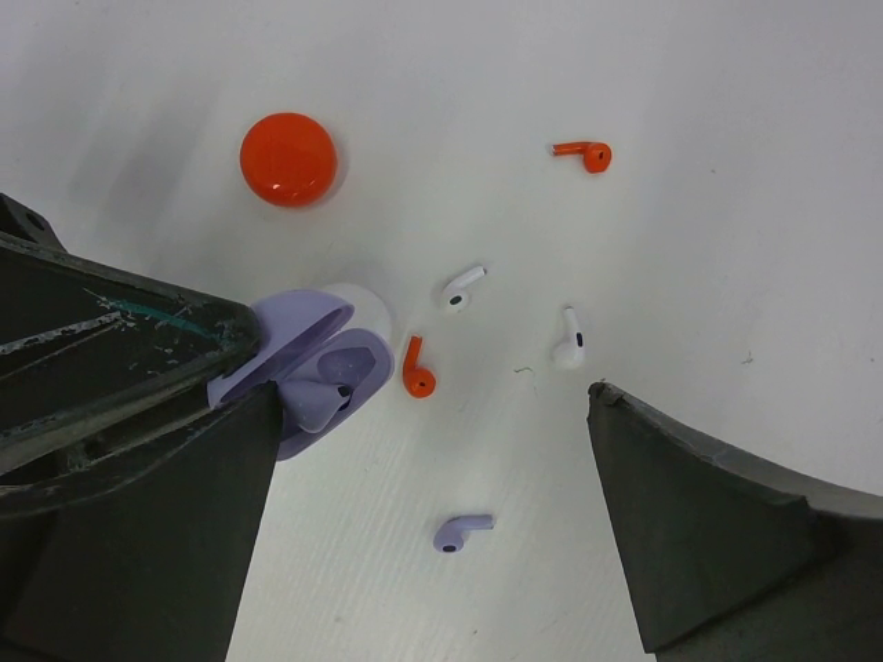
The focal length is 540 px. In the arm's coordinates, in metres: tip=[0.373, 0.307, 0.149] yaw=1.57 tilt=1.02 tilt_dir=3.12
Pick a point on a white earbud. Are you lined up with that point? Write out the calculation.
White earbud: pixel (569, 355)
Going straight down, the gripper lands at: (426, 396)
Error right in the image ≈ 0.074 m
Error up in the image ≈ 0.021 m
Image right, in the arm's axes = (cos(yaw), sin(yaw)) = (cos(1.57), sin(1.57)) = (0.001, 1.000)
Image up, in the arm's axes = (-sin(yaw), cos(yaw)) = (-1.000, 0.001)
Move = error right × image right + error up × image up = 0.074 × (0.001, 1.000) + 0.021 × (-1.000, 0.001) = (-0.021, 0.074) m
New position = tip + move = (0.373, 0.307) + (-0.021, 0.074) = (0.352, 0.381) m
Length of the move = √((-0.021)² + 0.074²) = 0.077 m
Lined up (within 0.02 m)? 0.077 ≥ 0.02, so no
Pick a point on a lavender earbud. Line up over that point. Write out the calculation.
Lavender earbud: pixel (449, 541)
Going straight down, the gripper lands at: (426, 396)
Error right in the image ≈ 0.012 m
Error up in the image ≈ -0.071 m
Image right, in the arm's axes = (cos(yaw), sin(yaw)) = (cos(1.57), sin(1.57)) = (0.001, 1.000)
Image up, in the arm's axes = (-sin(yaw), cos(yaw)) = (-1.000, 0.001)
Move = error right × image right + error up × image up = 0.012 × (0.001, 1.000) + (-0.071) × (-1.000, 0.001) = (0.071, 0.012) m
New position = tip + move = (0.373, 0.307) + (0.071, 0.012) = (0.444, 0.319) m
Length of the move = √(0.071² + 0.012²) = 0.072 m
Lined up already (within 0.02 m)? 0.072 ≥ 0.02, so no
